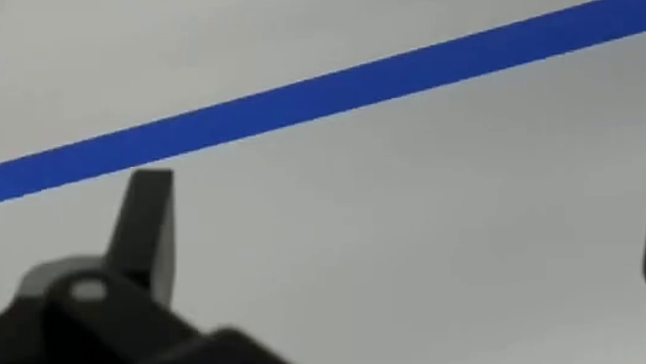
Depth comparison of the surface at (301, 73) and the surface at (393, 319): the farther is the surface at (393, 319).
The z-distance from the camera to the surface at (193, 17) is 17.7 in.
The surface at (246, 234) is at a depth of 20.5 in.
